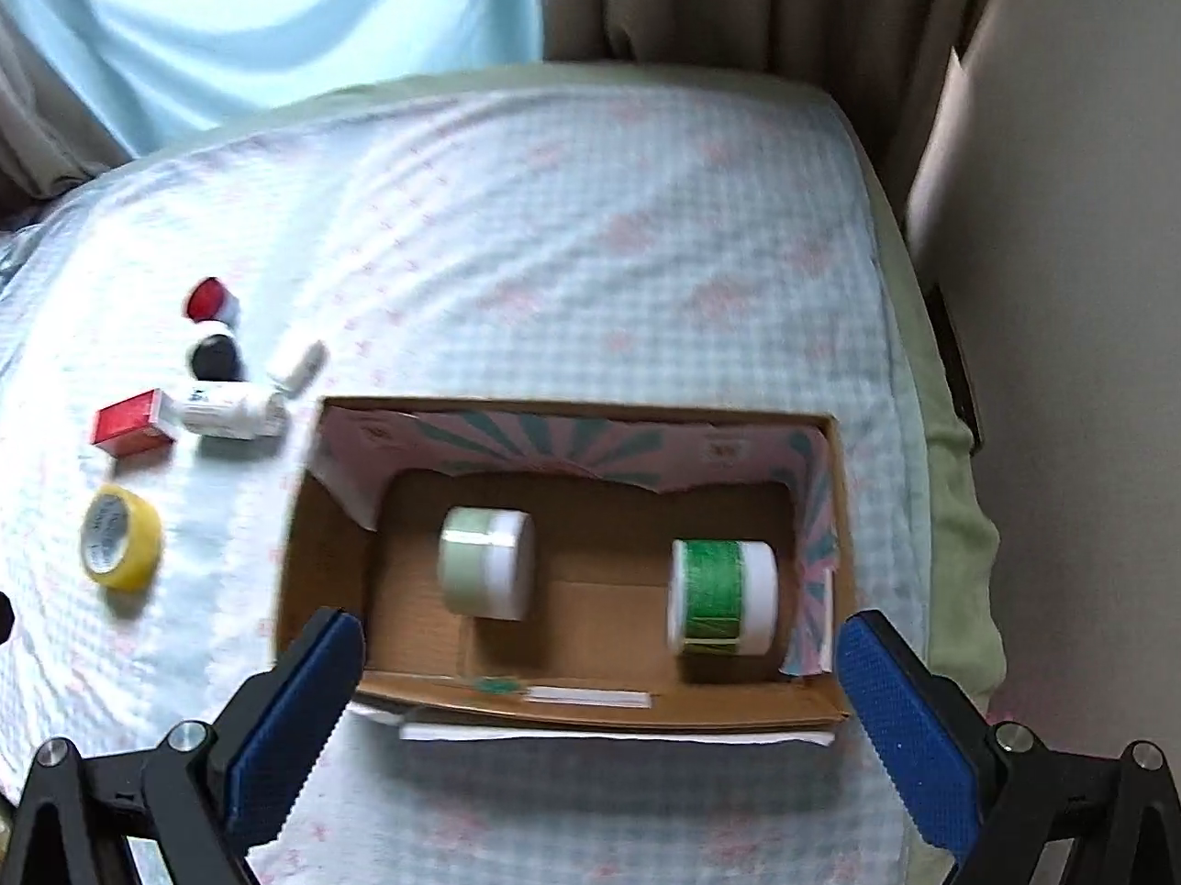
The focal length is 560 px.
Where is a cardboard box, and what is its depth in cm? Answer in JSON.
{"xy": [559, 704], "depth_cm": 26.9}
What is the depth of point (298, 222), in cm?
53.2
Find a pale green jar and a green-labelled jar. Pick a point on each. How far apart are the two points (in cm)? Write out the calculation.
Pale green jar: at (487, 562), depth: about 31.4 cm
Green-labelled jar: at (721, 596), depth: about 29.2 cm
Offset across the image: about 13.0 cm
Depth offset = 31.4 - 29.2 = 2.2 cm
Total distance = sqrt(offset across the image^2 + depth offset^2) = sqrt(13.0^2 + 2.2^2) = 13.2 cm
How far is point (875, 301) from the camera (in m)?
0.429
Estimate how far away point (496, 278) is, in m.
0.472
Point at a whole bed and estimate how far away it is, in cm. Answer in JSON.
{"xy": [596, 269], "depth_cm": 46.7}
